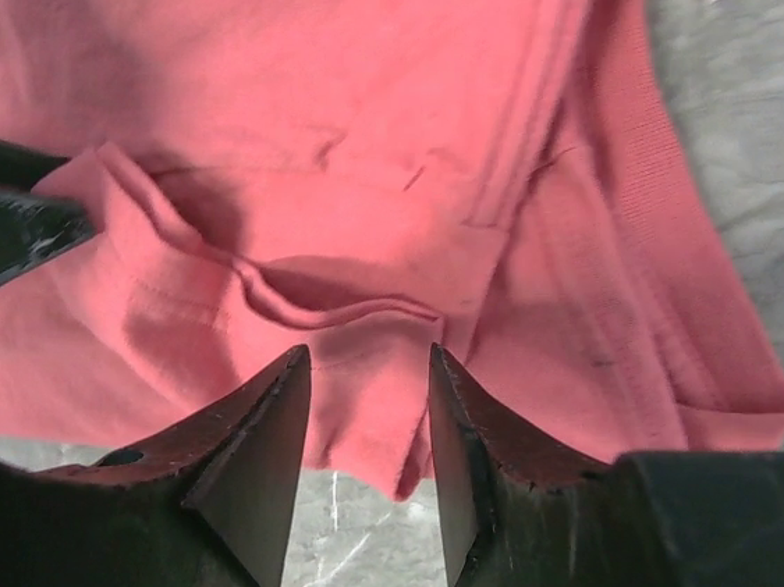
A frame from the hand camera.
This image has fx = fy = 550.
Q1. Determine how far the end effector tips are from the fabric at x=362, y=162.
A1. 5.6 centimetres, roughly.

